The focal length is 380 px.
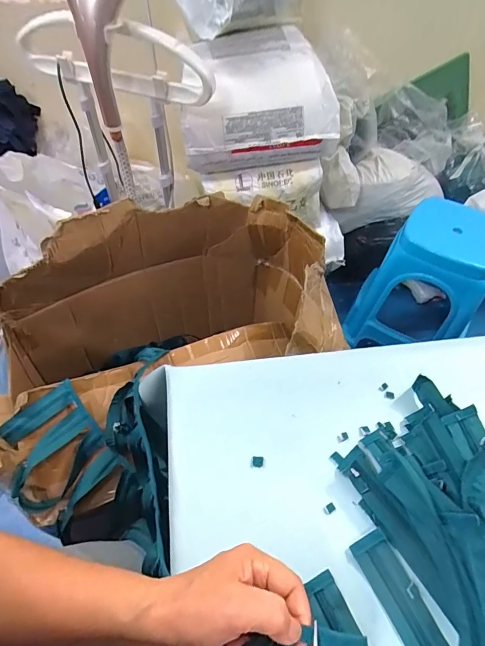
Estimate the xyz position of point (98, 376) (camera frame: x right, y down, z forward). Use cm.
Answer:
(-23.3, 8.6, 61.9)

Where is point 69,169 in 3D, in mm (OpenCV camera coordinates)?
(-467, -417, 1033)

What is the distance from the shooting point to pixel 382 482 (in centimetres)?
37.3

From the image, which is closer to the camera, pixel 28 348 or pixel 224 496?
pixel 224 496

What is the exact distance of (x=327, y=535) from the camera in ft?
1.146

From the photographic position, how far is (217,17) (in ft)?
2.592

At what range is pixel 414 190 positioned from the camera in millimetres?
1224

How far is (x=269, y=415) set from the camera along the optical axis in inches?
16.41

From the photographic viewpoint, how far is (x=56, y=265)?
2.293 feet

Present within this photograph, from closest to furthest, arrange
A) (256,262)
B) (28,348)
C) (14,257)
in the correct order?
(28,348), (256,262), (14,257)

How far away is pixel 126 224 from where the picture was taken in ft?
2.416

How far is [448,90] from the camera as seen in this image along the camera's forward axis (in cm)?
138.8

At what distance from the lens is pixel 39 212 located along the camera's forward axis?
3.059 feet

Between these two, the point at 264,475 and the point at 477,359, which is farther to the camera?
the point at 477,359

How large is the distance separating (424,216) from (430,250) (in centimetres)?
10.8

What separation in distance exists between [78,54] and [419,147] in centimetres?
102.6

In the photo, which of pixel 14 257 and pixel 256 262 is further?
pixel 14 257

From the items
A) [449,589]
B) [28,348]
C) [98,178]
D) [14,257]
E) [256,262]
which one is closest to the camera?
[449,589]

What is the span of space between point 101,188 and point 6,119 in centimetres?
32.1

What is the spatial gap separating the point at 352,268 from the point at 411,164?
39.7cm

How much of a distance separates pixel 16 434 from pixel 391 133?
138.3cm

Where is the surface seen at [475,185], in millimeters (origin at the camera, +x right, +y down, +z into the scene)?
(789, -466, 1292)

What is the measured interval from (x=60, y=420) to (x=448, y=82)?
5.376ft
